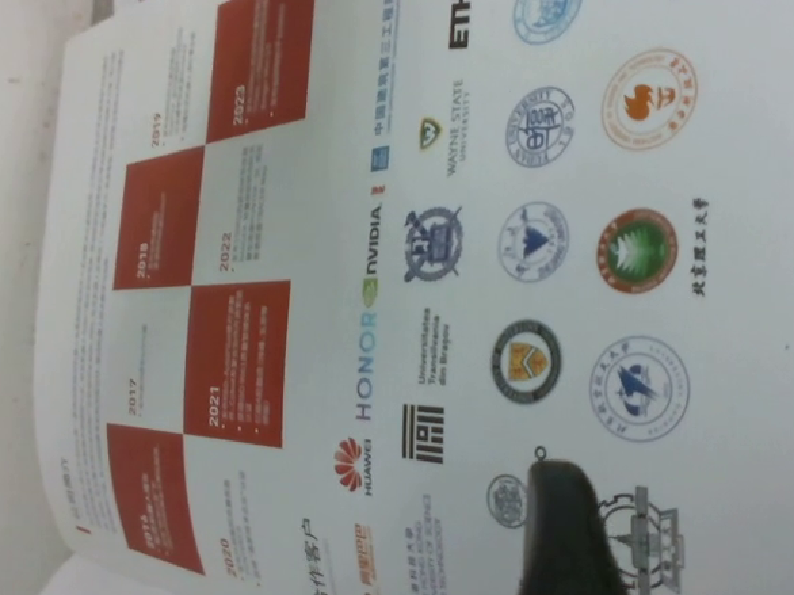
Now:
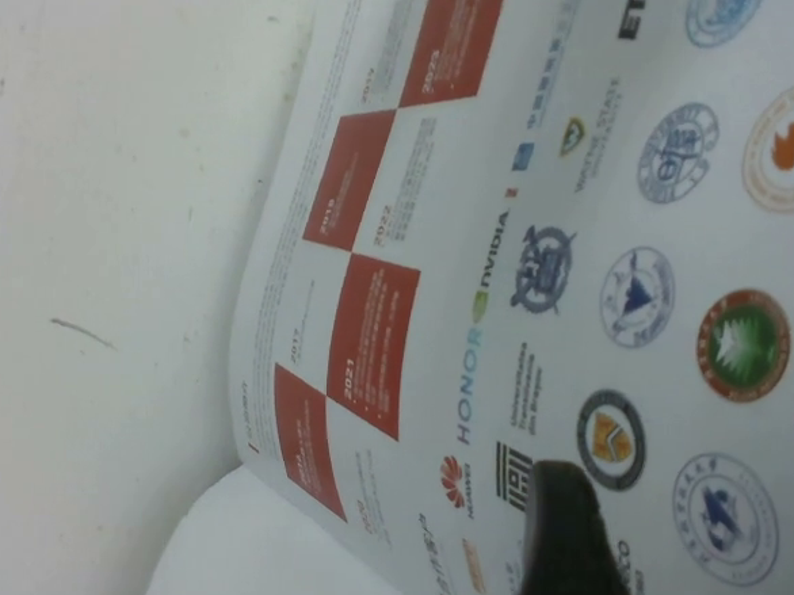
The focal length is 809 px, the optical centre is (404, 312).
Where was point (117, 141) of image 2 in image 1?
out of view
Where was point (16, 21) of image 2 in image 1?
out of view
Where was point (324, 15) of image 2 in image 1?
[67, 71]
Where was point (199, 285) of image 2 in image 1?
out of view
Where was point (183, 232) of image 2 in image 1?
out of view
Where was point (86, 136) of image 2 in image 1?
out of view
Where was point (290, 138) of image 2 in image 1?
[50, 199]
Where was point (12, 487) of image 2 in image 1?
out of view
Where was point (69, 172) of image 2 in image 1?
out of view
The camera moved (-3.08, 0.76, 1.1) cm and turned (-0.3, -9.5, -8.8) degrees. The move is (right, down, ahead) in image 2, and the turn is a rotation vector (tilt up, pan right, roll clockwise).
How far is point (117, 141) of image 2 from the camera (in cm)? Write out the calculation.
In image 1: out of view, so can't triangulate
Depth by eye ≈ 32.2 cm
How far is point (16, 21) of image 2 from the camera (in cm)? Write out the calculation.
In image 1: out of view, so can't triangulate
Depth by eye ≈ 29.3 cm
